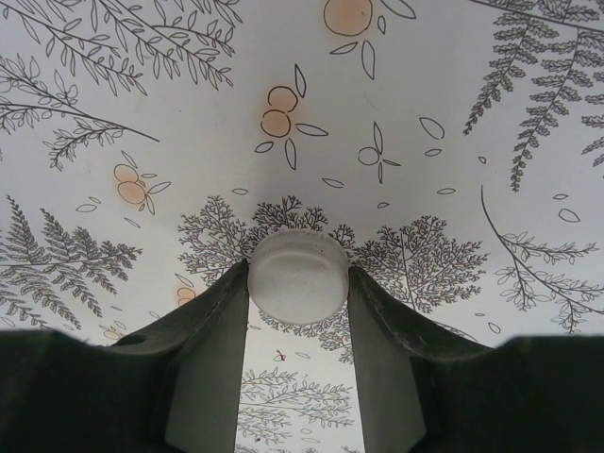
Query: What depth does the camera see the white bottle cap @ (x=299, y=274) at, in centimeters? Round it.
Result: The z-distance from the camera to the white bottle cap @ (x=299, y=274) is 14 centimeters.
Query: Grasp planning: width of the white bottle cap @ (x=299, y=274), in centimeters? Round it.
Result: The physical width of the white bottle cap @ (x=299, y=274) comes out to 4 centimeters.
